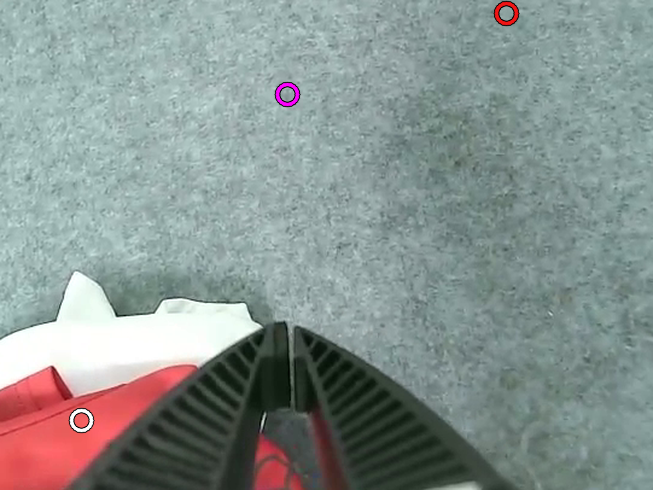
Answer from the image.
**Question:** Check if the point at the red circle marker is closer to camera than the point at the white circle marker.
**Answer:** no

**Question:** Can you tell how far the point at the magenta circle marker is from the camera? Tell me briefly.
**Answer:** It's about 324 millimetres away.

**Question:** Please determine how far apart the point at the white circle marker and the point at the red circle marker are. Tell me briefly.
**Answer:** Looks like 303 millimetres.

